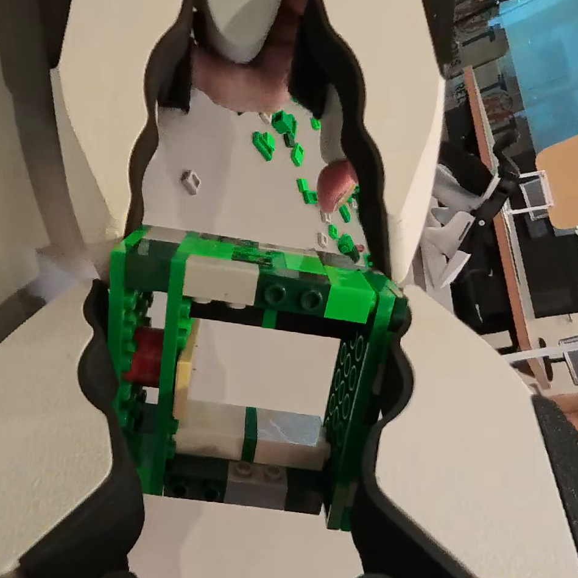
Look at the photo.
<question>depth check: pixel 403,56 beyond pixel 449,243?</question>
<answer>nope</answer>
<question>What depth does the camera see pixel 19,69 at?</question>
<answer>It's about 14.7 cm away.</answer>
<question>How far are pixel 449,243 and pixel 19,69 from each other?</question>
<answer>It's about 51.5 cm.</answer>
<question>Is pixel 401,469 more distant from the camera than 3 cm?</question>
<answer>yep</answer>
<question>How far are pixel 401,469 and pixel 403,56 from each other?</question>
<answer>Estimated: 10.7 cm.</answer>
